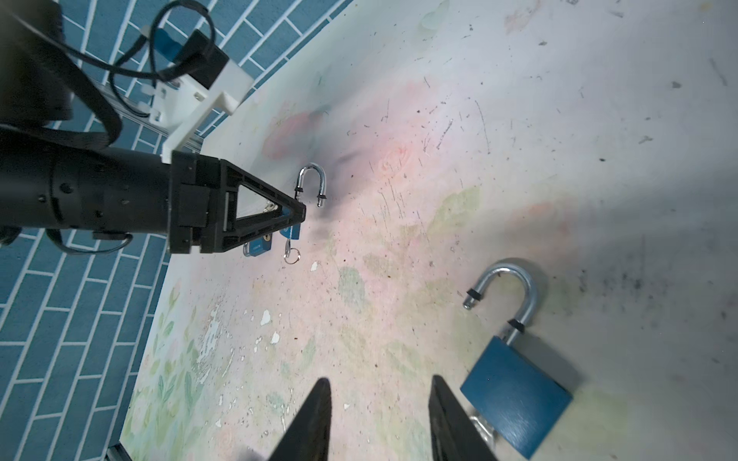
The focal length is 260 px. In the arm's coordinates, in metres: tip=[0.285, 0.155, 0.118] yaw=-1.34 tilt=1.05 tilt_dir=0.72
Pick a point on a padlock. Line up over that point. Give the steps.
Padlock: at (513, 394)
Where the gripper would land: (467, 377)
Gap right in the image ≈ 0.025 m
Gap up in the image ≈ -0.008 m
Image right, in the arm's axes = (cos(yaw), sin(yaw)) = (cos(-1.34), sin(-1.34)) = (0.229, -0.973)
Image up, in the arm's axes = (-sin(yaw), cos(yaw)) = (0.973, 0.229)
Move = gap right × image right + gap up × image up = 0.025 × (0.229, -0.973) + (-0.008) × (0.973, 0.229) = (-0.002, -0.026) m
Target = tip + move = (0.285, 0.155) + (-0.002, -0.026) = (0.283, 0.129) m
Length of the move = √((-0.002)² + (-0.026)²) = 0.026 m
Lined up before the move (within 0.02 m)? 0.026 ≥ 0.02, so no
